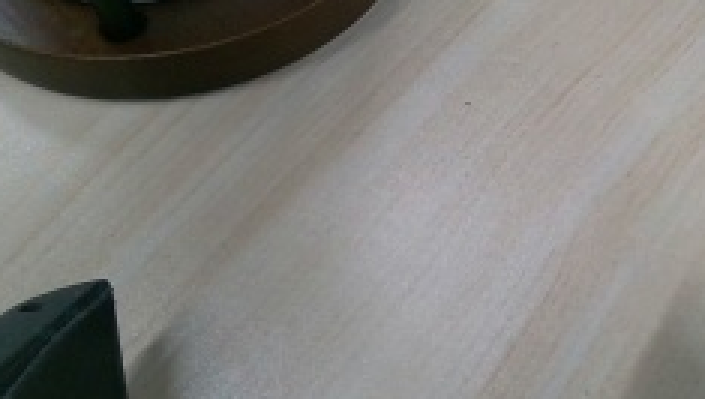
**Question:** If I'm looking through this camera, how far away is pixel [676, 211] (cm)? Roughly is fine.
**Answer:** Maybe 11cm.

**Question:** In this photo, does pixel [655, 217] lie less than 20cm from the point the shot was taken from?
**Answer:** yes

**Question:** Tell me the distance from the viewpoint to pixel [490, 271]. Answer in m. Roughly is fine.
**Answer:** Pixel [490, 271] sits about 0.11m away.

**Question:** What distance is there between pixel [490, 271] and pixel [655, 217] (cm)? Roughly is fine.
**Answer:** 3cm

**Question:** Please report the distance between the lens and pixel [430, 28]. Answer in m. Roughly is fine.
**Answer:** The depth is 0.14m.

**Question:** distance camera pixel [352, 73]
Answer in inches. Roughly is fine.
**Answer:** About 5in.

